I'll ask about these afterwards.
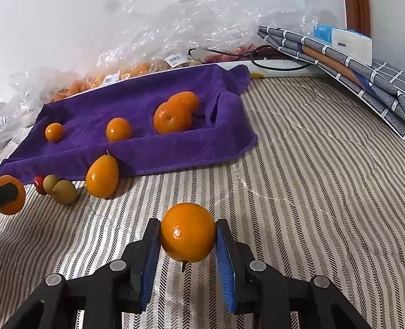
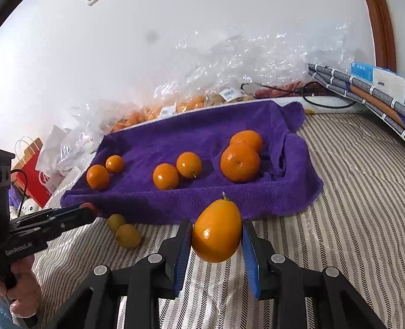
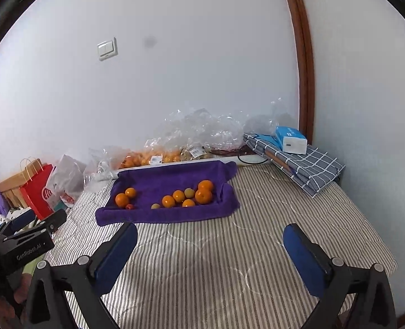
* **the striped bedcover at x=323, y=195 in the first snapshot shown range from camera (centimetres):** 15.6
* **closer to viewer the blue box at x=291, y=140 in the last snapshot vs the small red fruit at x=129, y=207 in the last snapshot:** small red fruit
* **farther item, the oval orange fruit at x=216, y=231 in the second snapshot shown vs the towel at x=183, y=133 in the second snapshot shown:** towel
